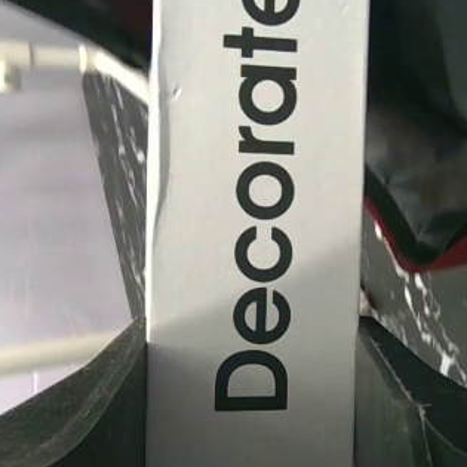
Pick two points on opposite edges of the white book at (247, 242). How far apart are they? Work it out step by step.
Physical size ≈ 4.1 cm
Opposite edges: (147, 239), (359, 246)
Apparent size = √((359 - 147)² + (246 - 239)²) = 212 px
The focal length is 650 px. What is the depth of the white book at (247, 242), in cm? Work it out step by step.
Distance from the camera = focal length · physical size / apparent size = 650 · 4.1 / 212 = 12.6 cm
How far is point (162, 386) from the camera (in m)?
0.122
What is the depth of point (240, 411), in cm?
12.5
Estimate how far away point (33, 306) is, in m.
0.894
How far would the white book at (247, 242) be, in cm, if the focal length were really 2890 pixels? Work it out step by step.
Distance from the camera = focal length · physical size / apparent size = 2890 · 4.1 / 212 = 55.9 cm
